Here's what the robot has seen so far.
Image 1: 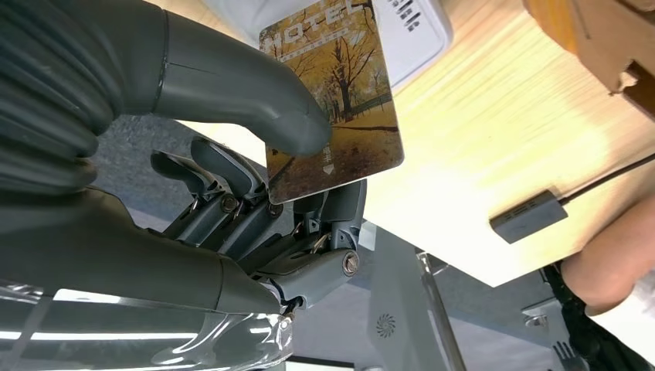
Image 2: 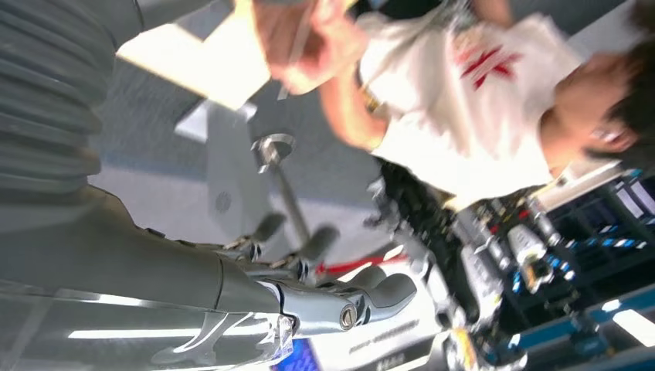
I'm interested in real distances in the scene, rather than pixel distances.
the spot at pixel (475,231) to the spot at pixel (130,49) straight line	440.1 cm
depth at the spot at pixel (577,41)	246.6 cm
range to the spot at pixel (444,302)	162.6 cm
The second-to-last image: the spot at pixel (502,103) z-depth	25.6 cm
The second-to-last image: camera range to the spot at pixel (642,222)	38.3 cm
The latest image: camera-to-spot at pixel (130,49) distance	42.9 cm
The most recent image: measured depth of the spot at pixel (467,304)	166.6 cm
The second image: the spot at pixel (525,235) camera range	367.9 cm
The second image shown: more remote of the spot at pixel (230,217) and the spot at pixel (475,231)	The spot at pixel (475,231)
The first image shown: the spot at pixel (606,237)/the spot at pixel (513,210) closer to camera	The spot at pixel (513,210)
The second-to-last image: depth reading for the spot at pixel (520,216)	35.7 cm
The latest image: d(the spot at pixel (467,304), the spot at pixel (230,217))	123.4 cm
